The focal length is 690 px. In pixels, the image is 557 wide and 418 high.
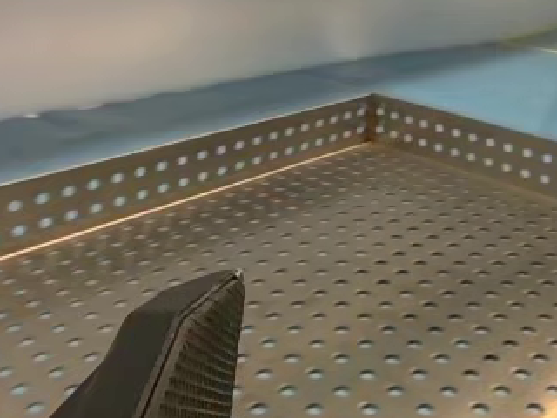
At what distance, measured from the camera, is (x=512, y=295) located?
0.322 m

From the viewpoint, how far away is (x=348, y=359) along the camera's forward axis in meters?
0.283

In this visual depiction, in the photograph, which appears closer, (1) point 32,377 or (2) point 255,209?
(1) point 32,377

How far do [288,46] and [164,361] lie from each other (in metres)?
0.656

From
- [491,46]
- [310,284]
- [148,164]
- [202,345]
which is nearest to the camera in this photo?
[202,345]

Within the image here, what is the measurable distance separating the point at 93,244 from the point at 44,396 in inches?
4.87

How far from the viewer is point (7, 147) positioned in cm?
51.5

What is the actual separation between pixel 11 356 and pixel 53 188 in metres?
0.118

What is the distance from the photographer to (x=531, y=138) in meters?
0.422

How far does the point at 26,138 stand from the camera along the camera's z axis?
531mm

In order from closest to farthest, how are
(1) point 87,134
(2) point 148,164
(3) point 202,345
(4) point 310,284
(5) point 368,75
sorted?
(3) point 202,345
(4) point 310,284
(2) point 148,164
(1) point 87,134
(5) point 368,75

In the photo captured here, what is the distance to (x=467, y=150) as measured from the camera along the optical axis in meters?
0.467

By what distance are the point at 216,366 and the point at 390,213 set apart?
0.324 meters

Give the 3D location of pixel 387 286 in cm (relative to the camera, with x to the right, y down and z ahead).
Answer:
(5.4, 3.8, 33.3)

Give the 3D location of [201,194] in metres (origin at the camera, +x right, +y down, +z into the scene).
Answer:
(-0.047, -0.009, 0.441)

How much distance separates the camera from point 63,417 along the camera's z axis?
72 mm

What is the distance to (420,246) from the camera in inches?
14.66

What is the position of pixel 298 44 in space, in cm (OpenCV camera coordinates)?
(2.2, -17.2, 71.4)

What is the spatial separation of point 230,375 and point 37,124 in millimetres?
501

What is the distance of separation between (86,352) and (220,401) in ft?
0.695

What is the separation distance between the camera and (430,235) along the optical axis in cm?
38.3

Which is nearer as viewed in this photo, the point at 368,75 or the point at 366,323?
the point at 366,323

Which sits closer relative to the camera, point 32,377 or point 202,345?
point 202,345
